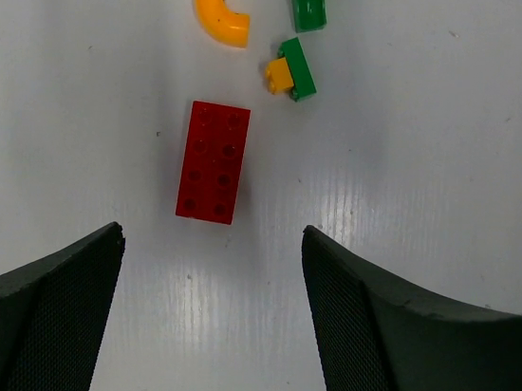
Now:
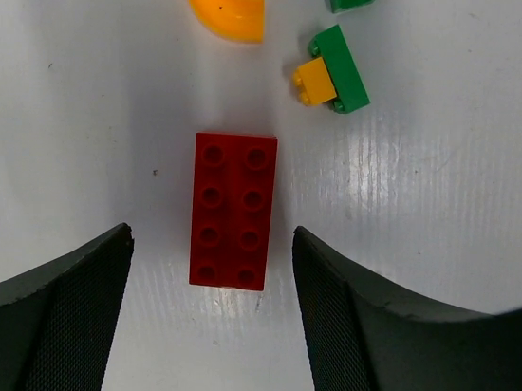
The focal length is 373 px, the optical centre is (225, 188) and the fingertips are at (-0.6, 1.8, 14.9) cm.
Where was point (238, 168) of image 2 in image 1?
[221, 127]
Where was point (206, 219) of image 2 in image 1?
[193, 163]
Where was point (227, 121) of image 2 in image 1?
[216, 98]
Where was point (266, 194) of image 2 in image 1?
[239, 148]
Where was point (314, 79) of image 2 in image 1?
[279, 71]
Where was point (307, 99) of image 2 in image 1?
[273, 86]
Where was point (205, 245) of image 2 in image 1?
[191, 182]
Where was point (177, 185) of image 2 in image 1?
[173, 144]
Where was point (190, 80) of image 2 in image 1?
[192, 68]
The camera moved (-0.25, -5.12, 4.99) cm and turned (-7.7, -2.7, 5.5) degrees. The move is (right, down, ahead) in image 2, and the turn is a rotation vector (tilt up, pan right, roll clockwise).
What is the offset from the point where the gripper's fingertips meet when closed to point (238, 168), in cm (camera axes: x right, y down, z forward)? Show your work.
Match in image 1: (221, 127)
Lens distortion: small
With the camera's turn undone = (221, 127) rotated by (7.7, 2.7, -5.5) degrees = (230, 74)
Disparity in y = 74 - 168 = -94 px
Pixels from centre = 74 - 188 = -114 px
Depth = (focal length * move down - pixels from centre * move ahead) / disparity = (373 * (-5.12) - (-114) * 4.99) / (-94) = (-1909.76 - (-568.86)) / (-94) = -1340.9 / (-94) = 14.3 cm
Right of the camera = (x - centre x) * depth / focal length = (238 - 225) * 14.3 / 373 = 0.5 cm
Down from the camera = (y - centre y) * depth / focal length = (168 - 188) * 14.3 / 373 = -0.8 cm
From the fingertips = (right, down, depth) - fingertips = (0.5, -0.8, 14.3) - (-0.6, 1.8, 14.9) = (1.1, -2.6, -0.6) cm
Between the fingers? no
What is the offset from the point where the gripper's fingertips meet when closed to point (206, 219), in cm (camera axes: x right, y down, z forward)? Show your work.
Match in image 1: (193, 163)
Lens distortion: small
With the camera's turn undone = (193, 163) rotated by (7.7, 2.7, -5.5) degrees = (206, 115)
Disparity in y = 115 - 219 = -104 px
Pixels from centre = 115 - 188 = -73 px
Depth = (focal length * move down - pixels from centre * move ahead) / disparity = (373 * (-5.12) - (-73) * 4.99) / (-104) = (-1909.76 - (-364.27)) / (-104) = -1545.49 / (-104) = 14.9 cm
Right of the camera = (x - centre x) * depth / focal length = (206 - 225) * 14.9 / 373 = -0.8 cm
Down from the camera = (y - centre y) * depth / focal length = (219 - 188) * 14.9 / 373 = 1.2 cm
From the fingertips = (right, down, depth) - fingertips = (-0.8, 1.2, 14.9) - (-0.6, 1.8, 14.9) = (-0.2, -0.6, 0.0) cm
Between the fingers? yes
